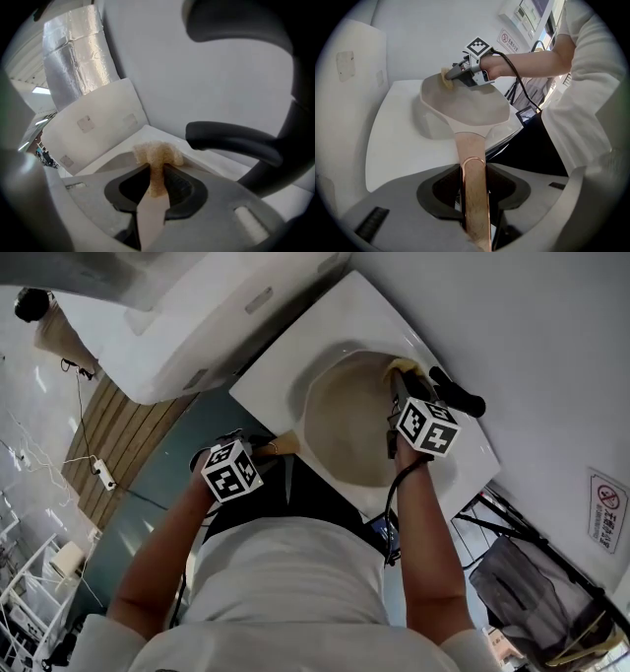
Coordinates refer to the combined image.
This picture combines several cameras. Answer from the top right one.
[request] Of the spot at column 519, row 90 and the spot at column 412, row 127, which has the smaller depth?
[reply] spot at column 412, row 127
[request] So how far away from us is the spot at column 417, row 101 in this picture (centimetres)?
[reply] 19.8
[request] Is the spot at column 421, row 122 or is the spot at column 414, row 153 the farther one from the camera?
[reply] spot at column 421, row 122
